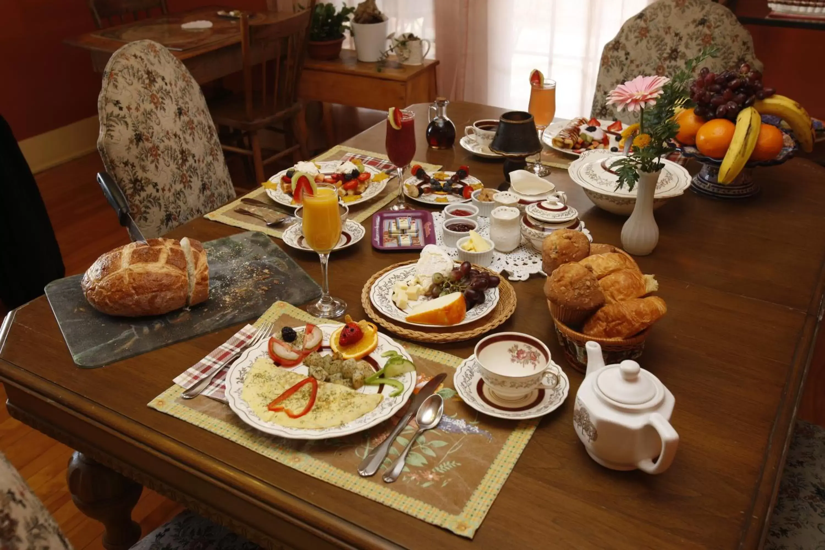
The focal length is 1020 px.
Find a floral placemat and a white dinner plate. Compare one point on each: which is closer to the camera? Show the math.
Floral placemat: at (432, 460), depth ≈ 134.8 cm
White dinner plate: at (302, 369), depth ≈ 150.4 cm
Comparison: 134.8 < 150.4
Closer: floral placemat
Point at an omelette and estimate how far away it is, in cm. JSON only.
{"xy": [325, 401], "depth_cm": 142.2}
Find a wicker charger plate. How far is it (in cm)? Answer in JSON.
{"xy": [439, 330], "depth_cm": 161.4}
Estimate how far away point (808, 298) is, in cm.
170.9
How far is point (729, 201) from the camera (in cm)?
208.5
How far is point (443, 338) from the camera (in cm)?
157.6
